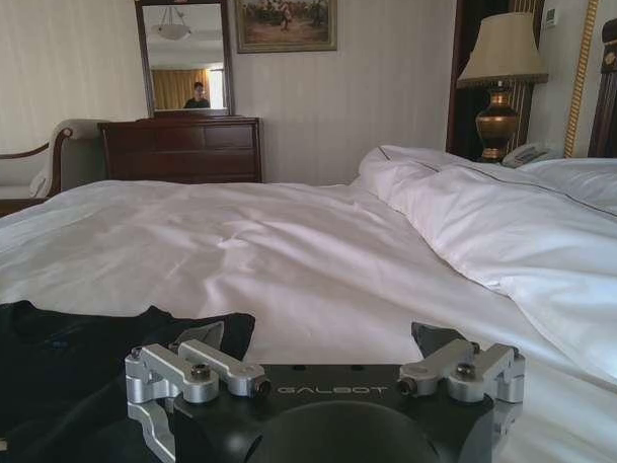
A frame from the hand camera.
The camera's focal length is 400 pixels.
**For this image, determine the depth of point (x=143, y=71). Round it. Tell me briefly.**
Roughly 3.1 m from the viewpoint.

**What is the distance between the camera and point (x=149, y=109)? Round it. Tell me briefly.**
Approximately 3.2 m.

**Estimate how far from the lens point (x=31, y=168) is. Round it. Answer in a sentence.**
The depth is 3.2 m.

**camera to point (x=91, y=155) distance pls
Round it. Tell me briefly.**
Depth: 2.9 m.

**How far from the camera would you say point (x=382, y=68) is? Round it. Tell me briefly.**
3.3 m or so.

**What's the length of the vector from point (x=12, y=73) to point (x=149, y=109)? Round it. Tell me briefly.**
~1.1 m

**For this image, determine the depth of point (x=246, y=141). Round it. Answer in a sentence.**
Its depth is about 2.9 m.

